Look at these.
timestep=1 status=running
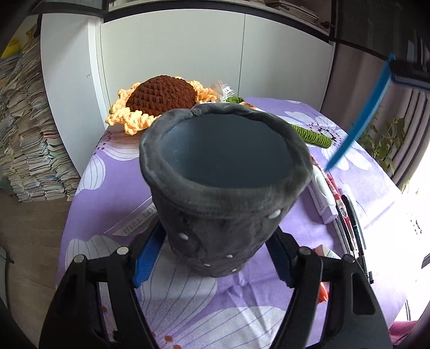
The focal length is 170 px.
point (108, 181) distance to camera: 18.1 centimeters.
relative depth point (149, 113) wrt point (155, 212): 6.8 centimeters.
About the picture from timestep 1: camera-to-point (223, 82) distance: 57.3 centimeters.
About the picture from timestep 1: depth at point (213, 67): 52.2 centimeters.
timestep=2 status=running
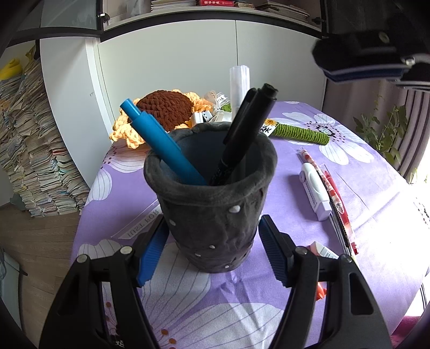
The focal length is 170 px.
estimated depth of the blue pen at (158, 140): 7.6 centimeters.
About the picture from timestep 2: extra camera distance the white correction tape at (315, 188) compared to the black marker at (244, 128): 9.1 centimeters.
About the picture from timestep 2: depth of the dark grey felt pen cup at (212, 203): 6.2 centimeters.
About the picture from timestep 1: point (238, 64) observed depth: 53.3 centimeters.
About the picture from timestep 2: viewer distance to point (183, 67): 50.4 centimeters.
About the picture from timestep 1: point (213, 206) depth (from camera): 4.9 centimeters.
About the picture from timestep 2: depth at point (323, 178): 18.3 centimeters.
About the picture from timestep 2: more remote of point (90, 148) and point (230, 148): Point (90, 148).
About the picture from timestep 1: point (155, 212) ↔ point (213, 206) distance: 12.6 centimeters.
